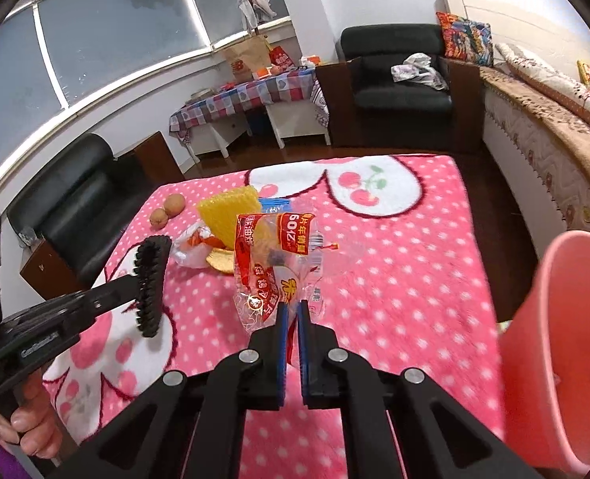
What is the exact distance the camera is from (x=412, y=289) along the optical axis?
0.176m

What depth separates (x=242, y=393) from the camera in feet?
0.206

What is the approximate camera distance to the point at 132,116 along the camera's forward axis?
1.355m

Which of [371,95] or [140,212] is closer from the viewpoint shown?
[140,212]

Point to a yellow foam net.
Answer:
[229,212]

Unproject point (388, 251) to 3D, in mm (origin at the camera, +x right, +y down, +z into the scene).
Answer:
(84, 11, 210)

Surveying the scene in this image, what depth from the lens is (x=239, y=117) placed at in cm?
192.0

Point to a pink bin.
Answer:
(565, 355)

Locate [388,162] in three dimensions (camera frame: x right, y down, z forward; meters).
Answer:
(0.121, -0.101, 0.289)

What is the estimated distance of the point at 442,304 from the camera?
0.155 meters

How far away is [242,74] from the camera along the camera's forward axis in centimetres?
152.9

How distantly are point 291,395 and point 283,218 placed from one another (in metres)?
0.118

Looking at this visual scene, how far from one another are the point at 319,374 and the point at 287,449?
10.1 centimetres

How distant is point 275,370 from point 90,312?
0.421ft

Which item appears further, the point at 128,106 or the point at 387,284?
the point at 128,106

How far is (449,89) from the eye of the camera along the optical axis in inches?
35.20

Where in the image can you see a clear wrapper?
[275, 256]

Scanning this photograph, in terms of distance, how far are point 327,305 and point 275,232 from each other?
9.3cm

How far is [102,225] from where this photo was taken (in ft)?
2.946

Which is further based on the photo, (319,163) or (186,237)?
(319,163)
